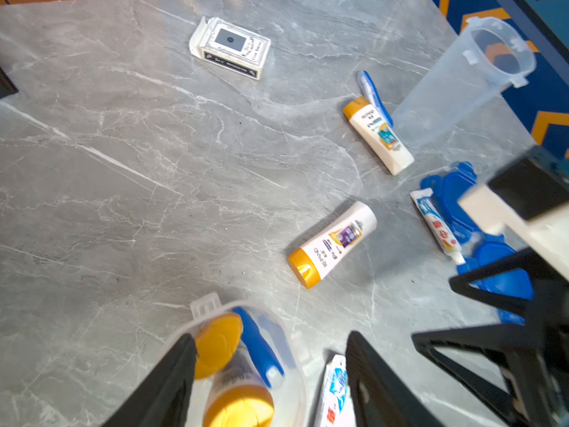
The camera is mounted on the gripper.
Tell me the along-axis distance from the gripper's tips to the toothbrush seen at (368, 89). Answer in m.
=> 0.357 m
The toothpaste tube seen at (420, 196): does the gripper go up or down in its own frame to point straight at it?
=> down
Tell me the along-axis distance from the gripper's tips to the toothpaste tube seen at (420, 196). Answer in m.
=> 0.249 m
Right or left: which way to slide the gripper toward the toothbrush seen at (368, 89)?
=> right
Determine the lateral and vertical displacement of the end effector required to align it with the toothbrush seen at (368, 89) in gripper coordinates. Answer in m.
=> 0.154 m to the right, 0.076 m up
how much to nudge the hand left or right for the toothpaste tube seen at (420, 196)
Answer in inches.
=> 8.3 in to the right
